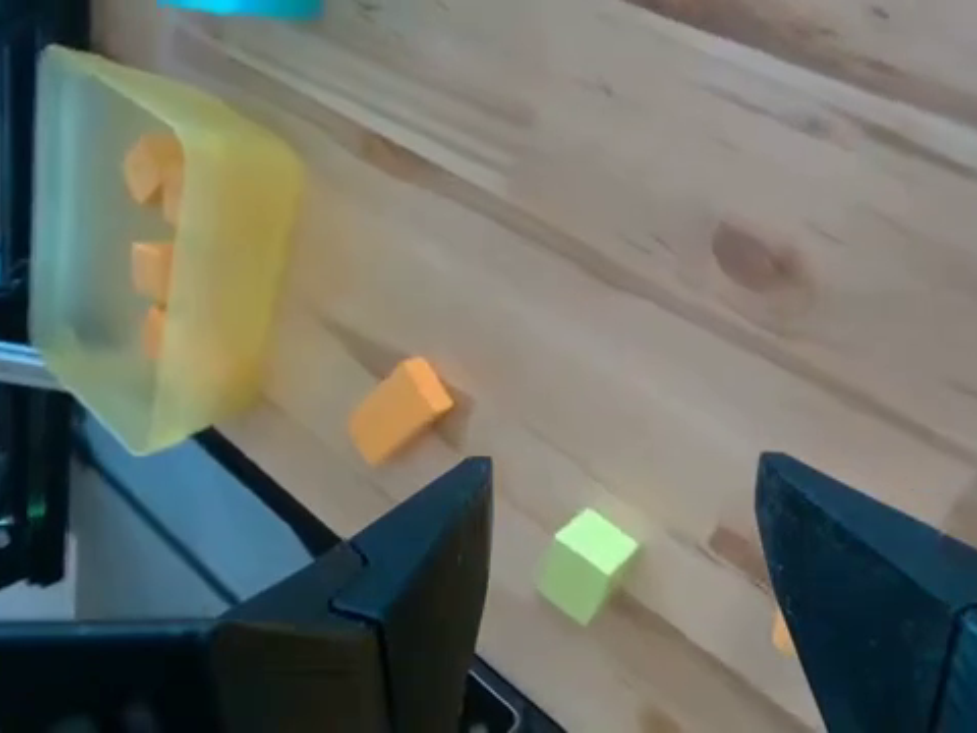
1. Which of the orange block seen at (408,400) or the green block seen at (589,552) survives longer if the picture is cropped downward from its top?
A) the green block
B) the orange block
A
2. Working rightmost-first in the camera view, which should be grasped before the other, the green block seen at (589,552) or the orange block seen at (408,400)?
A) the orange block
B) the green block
B
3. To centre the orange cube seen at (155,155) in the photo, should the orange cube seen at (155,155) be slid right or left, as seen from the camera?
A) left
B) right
B
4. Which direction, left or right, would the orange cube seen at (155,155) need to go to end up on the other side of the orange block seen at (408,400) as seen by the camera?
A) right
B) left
A
